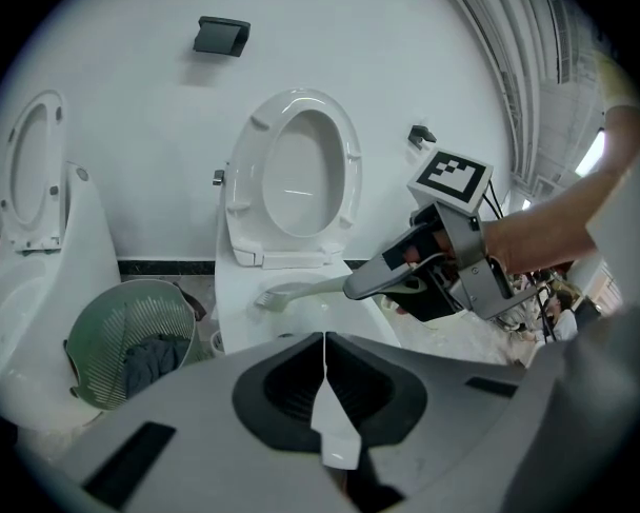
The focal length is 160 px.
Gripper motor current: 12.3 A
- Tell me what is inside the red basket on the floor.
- The basket is green; it holds dark cloth.
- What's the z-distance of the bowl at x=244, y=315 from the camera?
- About 0.266 m.
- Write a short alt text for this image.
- Toilet cleaning with a hand-held gripper
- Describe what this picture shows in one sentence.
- A person uses a hand-held device with a black-and-white marker on it to hold a brush at a white toilet, with a second toilet and a green basket of dark cloth to the left.
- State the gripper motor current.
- The gripper motor current is 12.3 A.
